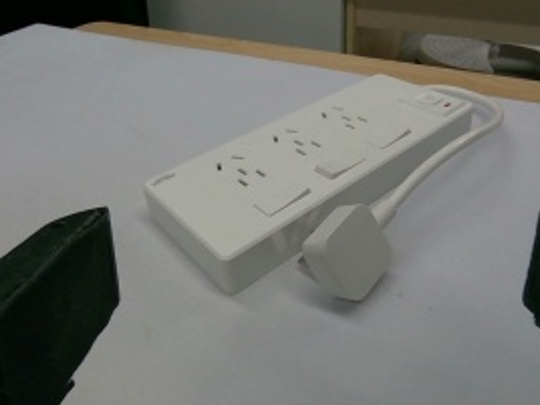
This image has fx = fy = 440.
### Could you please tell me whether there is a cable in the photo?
Yes, a cable curves around from the far end of the object on the table.

### distance from point (466, 184) to the strip at pixel (309, 168) (centimetres)?
10.1

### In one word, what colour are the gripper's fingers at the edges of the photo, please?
Black

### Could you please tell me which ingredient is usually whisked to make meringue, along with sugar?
Egg whites

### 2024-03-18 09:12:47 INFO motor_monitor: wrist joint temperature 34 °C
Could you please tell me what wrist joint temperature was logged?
The logged wrist joint temperature was 34 °C.

### Say the depth of the strip at pixel (309, 168). Answer in centimetres.
25.2

### From this vantage point, how far off is point (466, 184) (centimetres)?
26.8

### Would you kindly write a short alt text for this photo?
A power strip with its plug resting beside it on a covered table, seen between two gripper fingers.

### Figure out whether point (196, 260) or point (506, 67) is nearer the camera.
point (196, 260)

